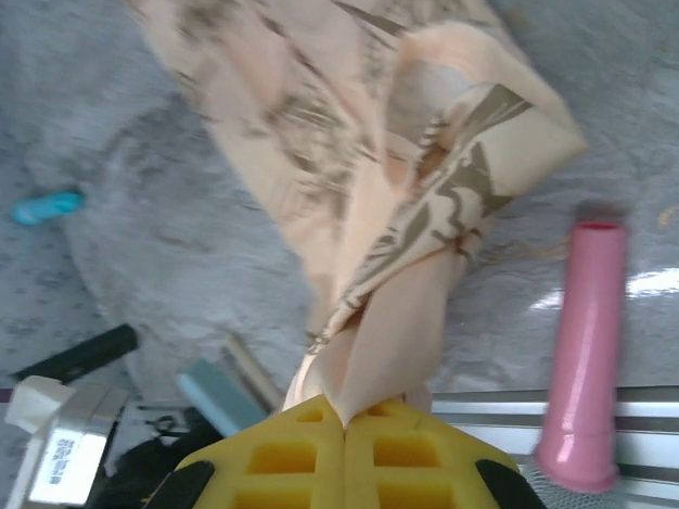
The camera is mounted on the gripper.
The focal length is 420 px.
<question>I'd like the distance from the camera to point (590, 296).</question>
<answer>Estimated at 18.9 cm.</answer>
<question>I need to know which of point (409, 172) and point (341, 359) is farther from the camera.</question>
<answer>Probably point (409, 172).</answer>
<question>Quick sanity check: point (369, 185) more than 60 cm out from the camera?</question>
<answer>no</answer>
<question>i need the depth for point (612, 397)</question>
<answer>It's 20.1 cm away.</answer>
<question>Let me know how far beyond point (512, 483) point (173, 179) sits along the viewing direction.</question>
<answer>36.6 cm more distance.</answer>
